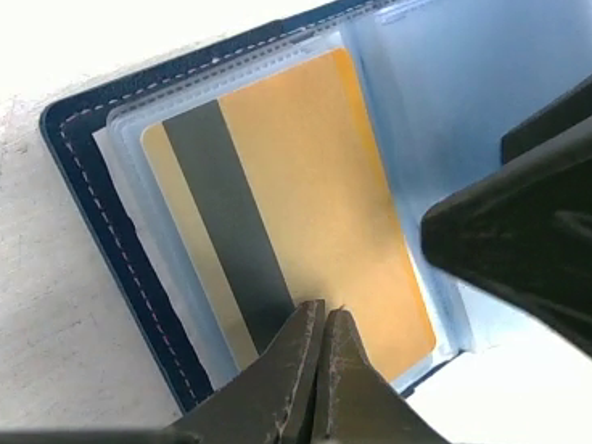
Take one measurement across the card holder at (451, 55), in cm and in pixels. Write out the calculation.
Physical size ~ 10.0 cm
Edges: (338, 3), (464, 349)
Size in pixels = sqrt((464 - 338)**2 + (349 - 3)**2) = 368 px
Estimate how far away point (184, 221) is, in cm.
13.0
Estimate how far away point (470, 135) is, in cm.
16.1
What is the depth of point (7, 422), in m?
0.126
